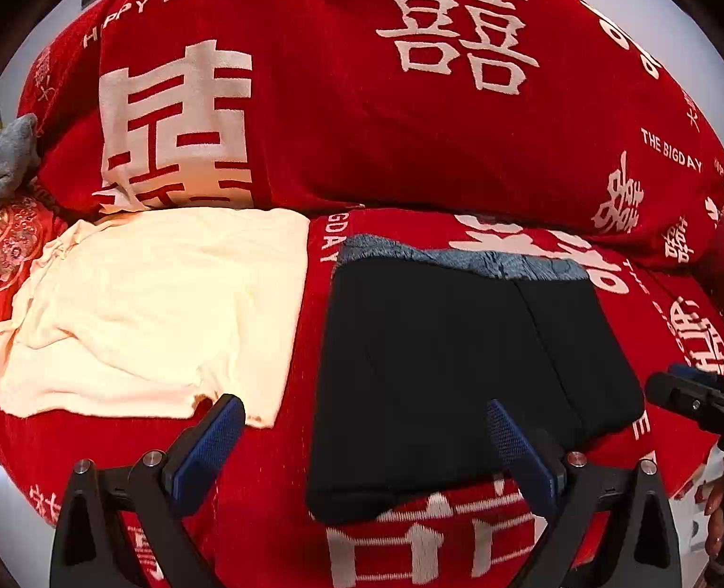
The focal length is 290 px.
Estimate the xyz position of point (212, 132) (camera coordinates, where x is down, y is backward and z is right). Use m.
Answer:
(-0.248, -0.351, -0.224)

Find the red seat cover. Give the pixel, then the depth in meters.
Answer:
(277, 462), 0.193 meters

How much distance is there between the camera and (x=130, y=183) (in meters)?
0.356

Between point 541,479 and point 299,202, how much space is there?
0.451 m

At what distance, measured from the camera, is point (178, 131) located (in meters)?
0.337

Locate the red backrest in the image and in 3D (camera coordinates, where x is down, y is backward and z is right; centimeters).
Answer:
(362, 131), at (-23.1, -37.0, 0.1)

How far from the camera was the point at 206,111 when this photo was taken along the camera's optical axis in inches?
13.03

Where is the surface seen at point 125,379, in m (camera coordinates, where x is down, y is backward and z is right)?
(0.079, -0.207, -0.233)

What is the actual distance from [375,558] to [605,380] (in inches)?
8.98

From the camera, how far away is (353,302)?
208 millimetres

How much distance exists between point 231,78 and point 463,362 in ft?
1.536

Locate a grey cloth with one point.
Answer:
(7, 155)

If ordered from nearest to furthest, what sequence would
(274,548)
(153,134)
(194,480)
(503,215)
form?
(194,480) → (274,548) → (153,134) → (503,215)

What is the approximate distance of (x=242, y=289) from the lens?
310mm

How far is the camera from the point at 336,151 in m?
0.390

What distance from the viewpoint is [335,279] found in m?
0.226

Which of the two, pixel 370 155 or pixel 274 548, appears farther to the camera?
pixel 370 155

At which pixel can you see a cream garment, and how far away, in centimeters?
[149,311], 26.3 centimeters

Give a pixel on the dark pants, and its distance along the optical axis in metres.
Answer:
(457, 368), 0.177 metres

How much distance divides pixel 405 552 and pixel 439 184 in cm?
45.8

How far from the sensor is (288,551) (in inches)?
5.83

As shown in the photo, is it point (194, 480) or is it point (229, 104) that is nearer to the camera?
point (194, 480)

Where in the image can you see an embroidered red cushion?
(7, 245)
